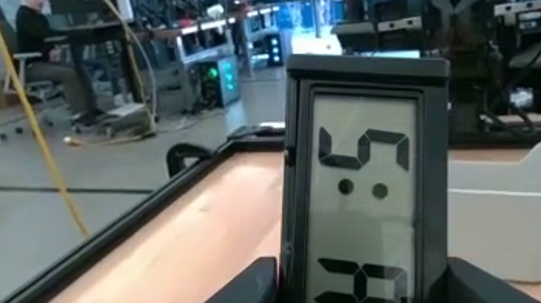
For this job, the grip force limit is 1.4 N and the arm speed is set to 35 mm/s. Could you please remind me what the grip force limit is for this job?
1.4 N
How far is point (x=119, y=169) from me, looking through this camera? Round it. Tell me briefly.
343cm.
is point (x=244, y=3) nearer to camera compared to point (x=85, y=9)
Nope.
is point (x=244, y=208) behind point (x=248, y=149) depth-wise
Nope.
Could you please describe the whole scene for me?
A black-framed digital device with a grey screen stands sideways near the black gripper fingers, by a light wooden table with a black edge. Behind it is a busy indoor workspace with computer equipment, cables on a grey floor and a person seated at the upper left. A pale, box-like object is at the right.
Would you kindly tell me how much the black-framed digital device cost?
The photo can't show its price.
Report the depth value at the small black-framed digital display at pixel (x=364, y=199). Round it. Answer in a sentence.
I'd say 10cm.
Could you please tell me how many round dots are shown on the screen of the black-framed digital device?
There are two round dots on the screen.
